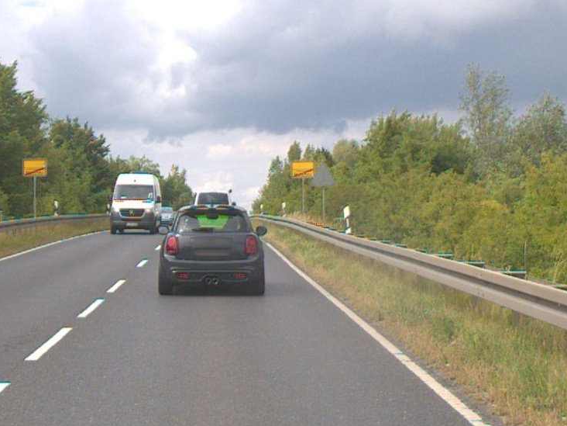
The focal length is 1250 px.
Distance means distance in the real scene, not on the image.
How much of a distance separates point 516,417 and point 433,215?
1936cm

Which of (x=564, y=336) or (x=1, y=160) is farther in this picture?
(x=1, y=160)

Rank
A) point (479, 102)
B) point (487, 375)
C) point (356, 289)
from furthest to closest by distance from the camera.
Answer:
point (479, 102) > point (356, 289) > point (487, 375)

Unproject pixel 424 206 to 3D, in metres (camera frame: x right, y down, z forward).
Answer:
(3.24, -0.13, 28.81)

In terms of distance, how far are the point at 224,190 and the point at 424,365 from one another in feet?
156

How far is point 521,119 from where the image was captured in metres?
51.6

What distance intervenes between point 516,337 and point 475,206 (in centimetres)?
1651

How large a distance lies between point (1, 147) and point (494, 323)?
149 feet

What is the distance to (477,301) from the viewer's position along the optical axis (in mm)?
14978

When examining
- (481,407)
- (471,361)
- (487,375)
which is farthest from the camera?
(471,361)

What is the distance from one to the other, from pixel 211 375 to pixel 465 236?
46.8ft

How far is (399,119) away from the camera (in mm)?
59881

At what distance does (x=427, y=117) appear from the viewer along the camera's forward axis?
241ft

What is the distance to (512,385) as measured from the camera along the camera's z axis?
31.7 ft

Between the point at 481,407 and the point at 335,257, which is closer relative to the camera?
the point at 481,407

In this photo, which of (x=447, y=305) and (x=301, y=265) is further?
(x=301, y=265)

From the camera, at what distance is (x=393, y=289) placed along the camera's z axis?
61.9ft

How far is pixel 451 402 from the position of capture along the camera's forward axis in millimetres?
9475

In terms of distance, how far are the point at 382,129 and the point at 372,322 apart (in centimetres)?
4558

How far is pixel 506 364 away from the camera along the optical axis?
1096 centimetres

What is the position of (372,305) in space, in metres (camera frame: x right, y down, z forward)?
(1.24, 1.22, 17.46)

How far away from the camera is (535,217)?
20963mm

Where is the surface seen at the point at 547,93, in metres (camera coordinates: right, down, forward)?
(10.75, -4.64, 51.24)
